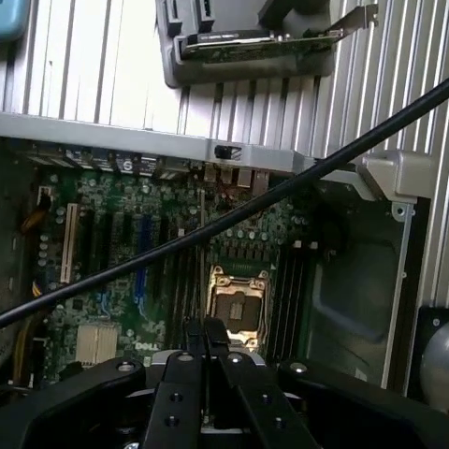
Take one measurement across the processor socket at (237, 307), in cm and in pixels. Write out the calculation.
Actual size: about 7.2 cm
Opposite edges: (206, 305), (266, 310)
Size in the image = sqrt((266 - 206)^2 + (310 - 305)^2) = 60 px
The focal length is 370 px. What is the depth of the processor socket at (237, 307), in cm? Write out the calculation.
Depth = focal length * actual size / size in the image = 370 * 7.2 / 60 = 44.4 cm
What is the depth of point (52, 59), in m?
0.412
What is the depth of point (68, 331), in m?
0.415
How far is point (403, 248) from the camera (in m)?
0.292
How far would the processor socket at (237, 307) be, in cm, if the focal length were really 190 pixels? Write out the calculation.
Depth = focal length * actual size / size in the image = 190 * 7.2 / 60 = 22.8 cm
